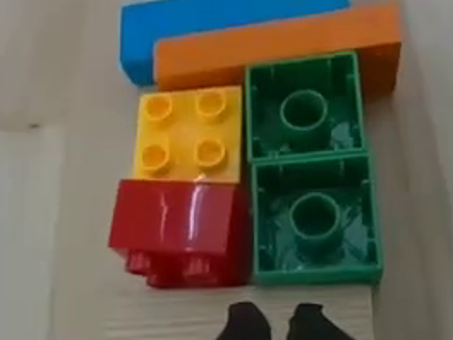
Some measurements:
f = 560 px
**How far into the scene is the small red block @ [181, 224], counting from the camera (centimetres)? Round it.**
14 cm.

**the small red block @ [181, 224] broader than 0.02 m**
Yes.

